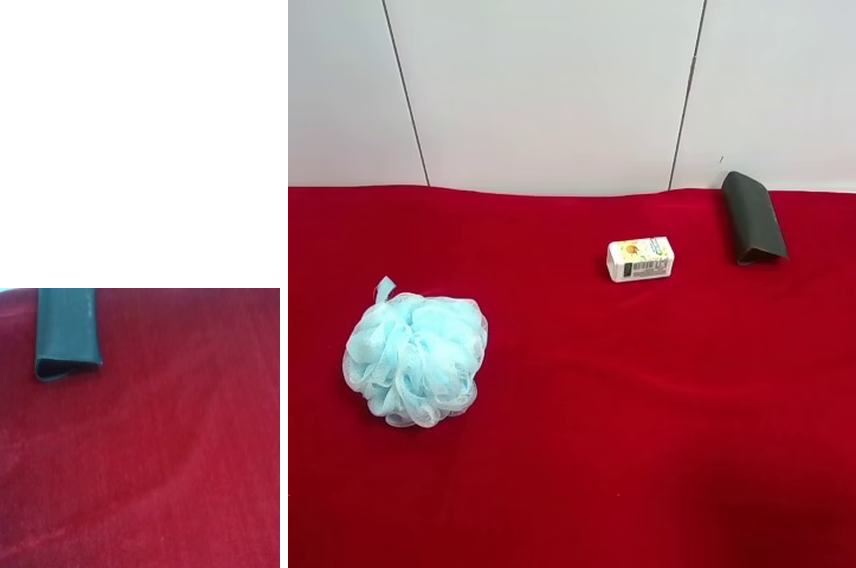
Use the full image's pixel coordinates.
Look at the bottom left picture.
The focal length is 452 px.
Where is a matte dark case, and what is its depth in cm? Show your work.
Pixel: (66, 332)
Edges: (36, 334), (97, 334)
Size in the image = 97 − 36 = 61 px
Actual size ≈ 6.4 cm
Distance from the camera = focal length × actual size ÷ size in the image = 452 × 6.4 ÷ 61 = 47.4 cm
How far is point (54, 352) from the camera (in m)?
0.473
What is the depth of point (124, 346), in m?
0.526
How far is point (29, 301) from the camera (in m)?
0.581
